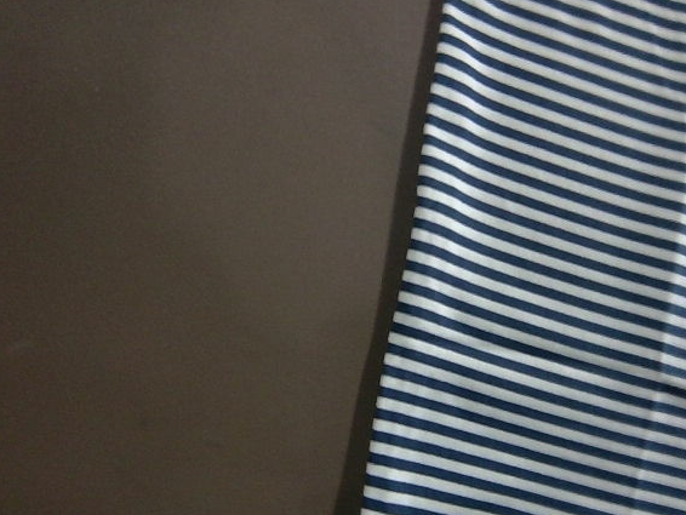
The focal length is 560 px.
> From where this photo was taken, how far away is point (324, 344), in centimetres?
I'd estimate 17 centimetres.
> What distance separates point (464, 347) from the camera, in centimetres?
About 17 centimetres from the camera.
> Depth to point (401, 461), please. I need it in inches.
The camera is 7 inches from point (401, 461).
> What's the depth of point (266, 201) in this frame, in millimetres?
I'd estimate 168 millimetres.
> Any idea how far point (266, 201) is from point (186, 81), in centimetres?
Somewhere around 4 centimetres.
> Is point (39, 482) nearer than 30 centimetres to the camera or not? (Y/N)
Y.
